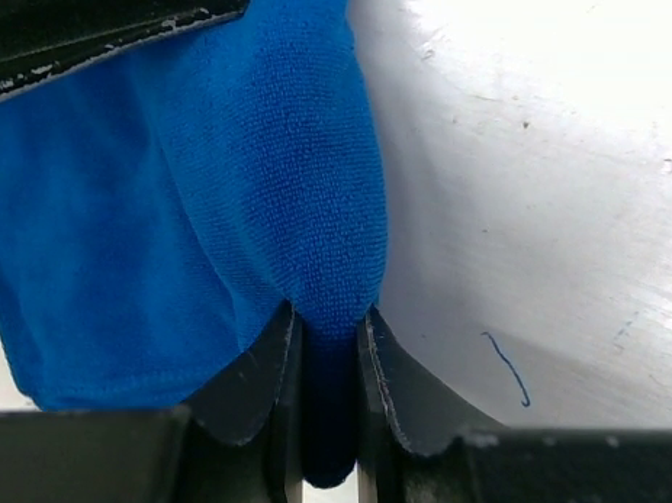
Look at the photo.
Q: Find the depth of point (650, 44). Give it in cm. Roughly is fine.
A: 13 cm from the camera.
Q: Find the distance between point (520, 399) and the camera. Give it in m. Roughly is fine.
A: About 0.16 m.
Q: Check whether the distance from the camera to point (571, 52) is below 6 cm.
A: No.
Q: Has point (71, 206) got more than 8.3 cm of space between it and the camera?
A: Yes.
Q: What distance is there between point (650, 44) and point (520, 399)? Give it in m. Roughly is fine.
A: It's about 0.10 m.
